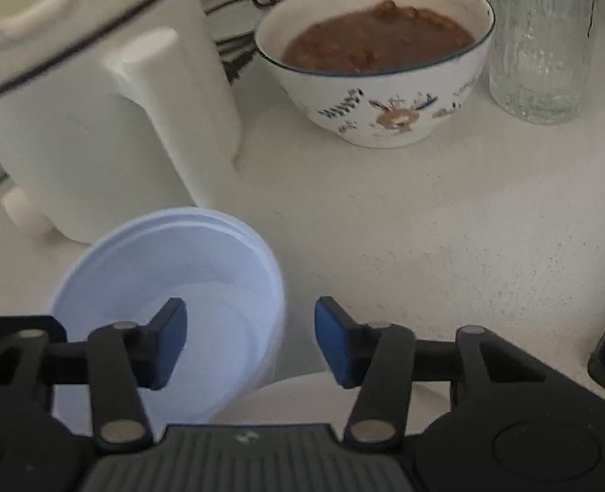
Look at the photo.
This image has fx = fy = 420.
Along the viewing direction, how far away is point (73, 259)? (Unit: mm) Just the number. 255
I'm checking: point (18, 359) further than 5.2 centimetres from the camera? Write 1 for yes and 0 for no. 1
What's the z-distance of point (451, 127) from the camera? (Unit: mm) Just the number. 260
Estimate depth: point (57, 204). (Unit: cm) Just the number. 22.1
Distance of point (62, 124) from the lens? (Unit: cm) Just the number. 17.3
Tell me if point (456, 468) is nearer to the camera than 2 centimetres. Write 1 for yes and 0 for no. 0
